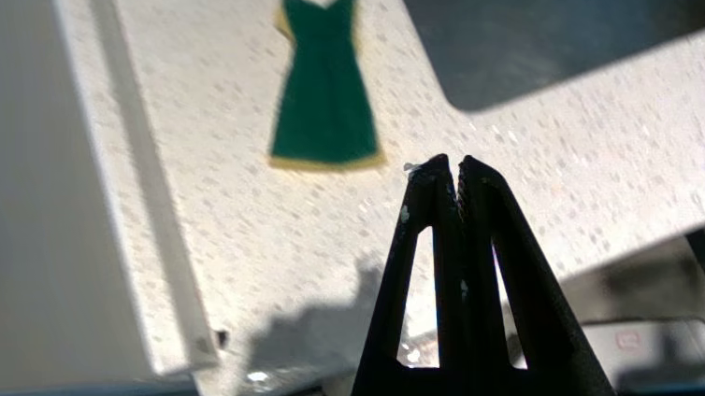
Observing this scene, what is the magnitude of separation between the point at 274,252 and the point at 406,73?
0.394 feet

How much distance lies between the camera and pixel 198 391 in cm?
30.2

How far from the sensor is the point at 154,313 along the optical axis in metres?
0.27

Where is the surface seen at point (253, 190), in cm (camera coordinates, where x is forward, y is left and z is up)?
(32.2, 5.1, 0.3)

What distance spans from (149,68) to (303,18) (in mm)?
90

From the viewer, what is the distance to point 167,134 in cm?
33.6

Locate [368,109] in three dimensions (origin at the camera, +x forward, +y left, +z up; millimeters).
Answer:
(328, -9, 47)

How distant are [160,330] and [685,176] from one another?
26.9cm

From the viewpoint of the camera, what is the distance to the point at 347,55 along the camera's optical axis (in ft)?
1.11

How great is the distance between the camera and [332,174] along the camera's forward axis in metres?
0.32

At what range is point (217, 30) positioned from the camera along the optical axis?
1.150ft

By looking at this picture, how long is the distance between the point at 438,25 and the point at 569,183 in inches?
12.36

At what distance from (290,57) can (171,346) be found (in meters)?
0.17

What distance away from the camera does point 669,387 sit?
83.9 centimetres

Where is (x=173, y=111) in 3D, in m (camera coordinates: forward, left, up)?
(0.339, 0.096, 0.047)

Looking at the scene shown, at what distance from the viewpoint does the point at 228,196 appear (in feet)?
1.06

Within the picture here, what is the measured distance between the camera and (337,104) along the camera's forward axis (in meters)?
0.33

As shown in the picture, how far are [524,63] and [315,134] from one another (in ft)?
0.99
